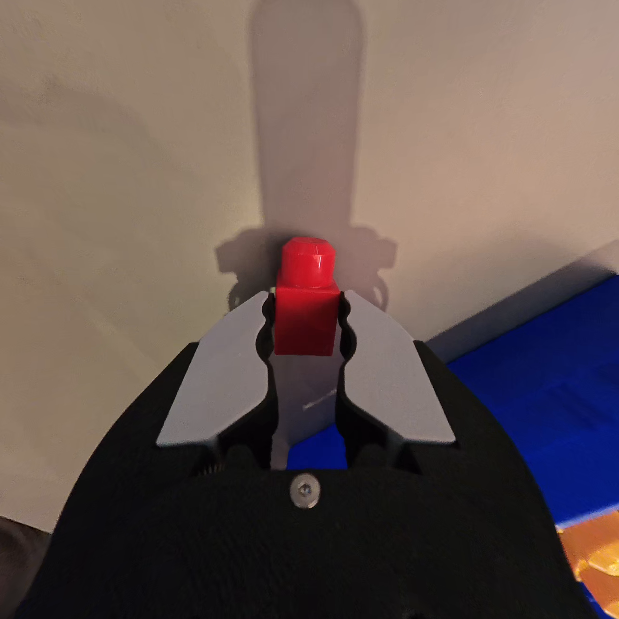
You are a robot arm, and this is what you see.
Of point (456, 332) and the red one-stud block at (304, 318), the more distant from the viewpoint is point (456, 332).
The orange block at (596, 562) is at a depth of 124 millimetres.
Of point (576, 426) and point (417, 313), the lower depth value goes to point (576, 426).
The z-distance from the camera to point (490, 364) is 167 millimetres.
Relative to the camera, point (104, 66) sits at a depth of 111 millimetres.
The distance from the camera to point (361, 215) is 143 millimetres.
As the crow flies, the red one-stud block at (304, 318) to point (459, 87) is 129 millimetres.
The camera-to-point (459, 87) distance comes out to 120 millimetres.
